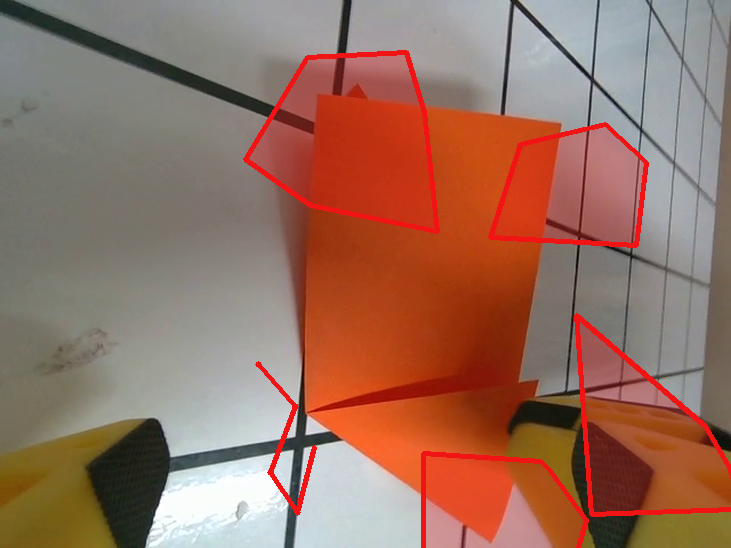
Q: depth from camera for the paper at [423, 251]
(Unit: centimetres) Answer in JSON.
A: {"estimate_cm": 14.2}
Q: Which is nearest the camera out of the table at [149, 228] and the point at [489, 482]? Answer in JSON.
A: {"estimate": "table at [149, 228]"}
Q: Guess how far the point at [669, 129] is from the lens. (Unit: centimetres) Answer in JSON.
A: {"estimate_cm": 40.7}
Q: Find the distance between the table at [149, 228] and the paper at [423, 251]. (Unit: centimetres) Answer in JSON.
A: {"estimate_cm": 7.8}
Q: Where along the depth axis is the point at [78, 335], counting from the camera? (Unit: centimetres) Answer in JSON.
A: {"estimate_cm": 10.2}
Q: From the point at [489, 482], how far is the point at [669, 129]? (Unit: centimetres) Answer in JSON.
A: {"estimate_cm": 39.3}
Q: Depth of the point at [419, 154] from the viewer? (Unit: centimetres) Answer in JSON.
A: {"estimate_cm": 13.2}
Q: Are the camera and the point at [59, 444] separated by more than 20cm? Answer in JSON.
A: {"estimate": false}
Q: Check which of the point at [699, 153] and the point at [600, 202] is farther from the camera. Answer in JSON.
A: {"estimate": "point at [699, 153]"}
